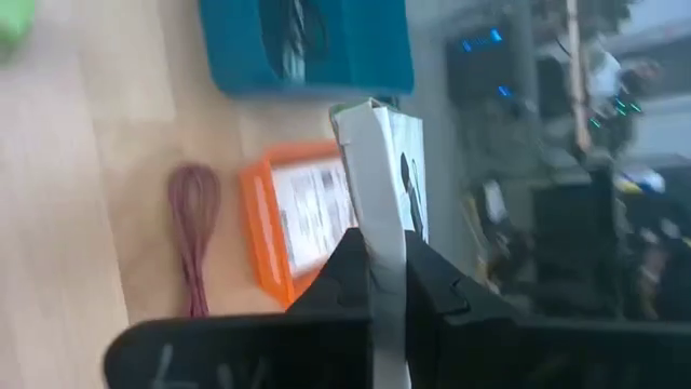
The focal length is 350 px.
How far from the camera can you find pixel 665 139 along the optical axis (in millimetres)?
2529

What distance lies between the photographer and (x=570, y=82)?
2.593 meters

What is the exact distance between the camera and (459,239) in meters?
2.769

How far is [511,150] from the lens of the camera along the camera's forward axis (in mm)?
2947

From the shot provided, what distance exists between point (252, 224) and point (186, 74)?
11.0cm

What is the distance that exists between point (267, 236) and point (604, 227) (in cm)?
316.0

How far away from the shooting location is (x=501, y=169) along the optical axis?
3.043m

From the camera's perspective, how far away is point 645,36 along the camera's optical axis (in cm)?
258.8

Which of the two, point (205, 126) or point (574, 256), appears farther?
point (574, 256)

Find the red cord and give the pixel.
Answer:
(193,243)

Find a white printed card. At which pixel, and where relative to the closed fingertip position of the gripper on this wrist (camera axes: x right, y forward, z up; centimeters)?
[385, 172], offset (-0.1, -2.7, 2.3)

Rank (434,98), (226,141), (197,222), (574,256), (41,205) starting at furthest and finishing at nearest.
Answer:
1. (574,256)
2. (434,98)
3. (226,141)
4. (197,222)
5. (41,205)

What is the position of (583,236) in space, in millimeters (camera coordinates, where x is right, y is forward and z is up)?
(1891, 2762, -355)

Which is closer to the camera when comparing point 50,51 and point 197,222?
point 50,51

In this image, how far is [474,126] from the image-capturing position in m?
3.049

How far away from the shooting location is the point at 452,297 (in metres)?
0.065

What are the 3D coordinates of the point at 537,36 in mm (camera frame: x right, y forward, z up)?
(1508, 2736, 1221)

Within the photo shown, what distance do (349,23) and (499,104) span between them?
286.6 centimetres

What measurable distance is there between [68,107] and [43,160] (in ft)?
0.100
